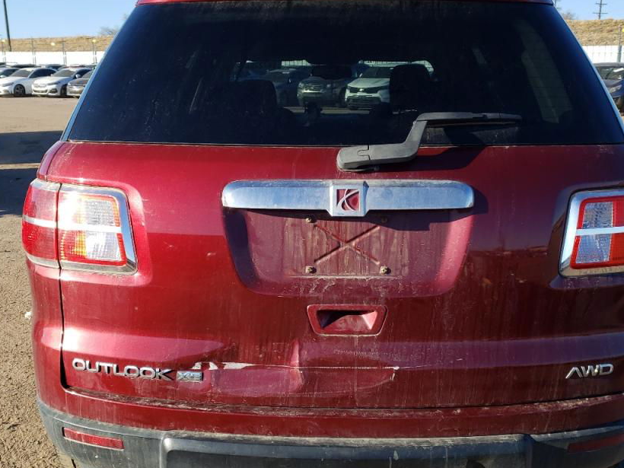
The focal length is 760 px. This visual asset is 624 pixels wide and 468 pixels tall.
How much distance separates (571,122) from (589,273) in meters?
0.47

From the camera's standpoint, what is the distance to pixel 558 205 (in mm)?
2135

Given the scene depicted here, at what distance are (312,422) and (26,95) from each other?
4083cm

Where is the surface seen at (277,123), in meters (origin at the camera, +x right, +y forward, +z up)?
(-0.10, 2.25, 0.32)

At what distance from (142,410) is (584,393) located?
128 cm

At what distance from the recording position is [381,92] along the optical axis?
256 centimetres

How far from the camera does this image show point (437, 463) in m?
2.12

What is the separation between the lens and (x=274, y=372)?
2.14 metres

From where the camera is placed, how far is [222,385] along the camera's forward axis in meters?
2.15

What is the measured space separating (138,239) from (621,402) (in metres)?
1.49

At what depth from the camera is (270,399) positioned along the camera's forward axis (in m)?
2.14

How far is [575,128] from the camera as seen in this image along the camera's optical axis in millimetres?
2275

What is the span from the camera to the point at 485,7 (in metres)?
2.47

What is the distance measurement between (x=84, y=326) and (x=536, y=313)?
131 centimetres

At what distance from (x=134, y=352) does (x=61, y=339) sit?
262 millimetres

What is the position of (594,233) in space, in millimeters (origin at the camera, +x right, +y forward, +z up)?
(804, 2158, 2)

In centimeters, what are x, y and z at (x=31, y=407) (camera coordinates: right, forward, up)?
(-139, 377, -86)

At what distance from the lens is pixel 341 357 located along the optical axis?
6.97 ft
